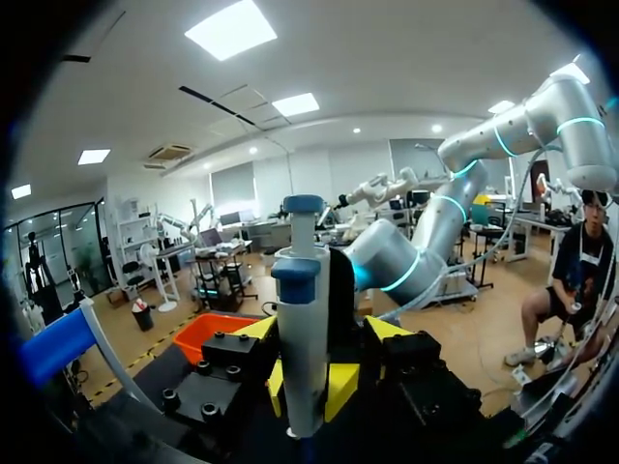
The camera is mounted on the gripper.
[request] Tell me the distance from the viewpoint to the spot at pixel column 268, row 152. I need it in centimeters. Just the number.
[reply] 474
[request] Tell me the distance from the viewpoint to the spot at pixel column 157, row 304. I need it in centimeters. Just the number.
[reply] 237
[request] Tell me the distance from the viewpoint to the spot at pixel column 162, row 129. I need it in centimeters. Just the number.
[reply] 203
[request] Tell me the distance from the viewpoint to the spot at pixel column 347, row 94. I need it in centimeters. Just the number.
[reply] 237
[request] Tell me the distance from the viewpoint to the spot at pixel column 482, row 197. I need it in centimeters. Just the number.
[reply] 333
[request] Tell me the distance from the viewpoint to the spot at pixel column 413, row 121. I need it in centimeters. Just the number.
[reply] 320
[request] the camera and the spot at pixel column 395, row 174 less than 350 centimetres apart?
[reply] No.
